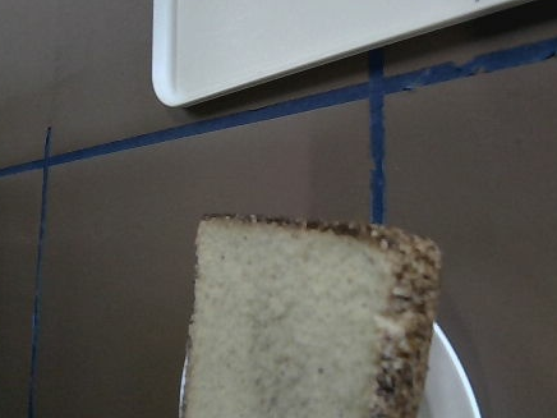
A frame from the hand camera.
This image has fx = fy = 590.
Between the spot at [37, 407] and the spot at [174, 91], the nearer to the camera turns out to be the spot at [174, 91].
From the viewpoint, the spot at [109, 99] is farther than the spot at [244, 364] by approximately 38.8 centimeters.
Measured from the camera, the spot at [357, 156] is 34.5 centimeters away.
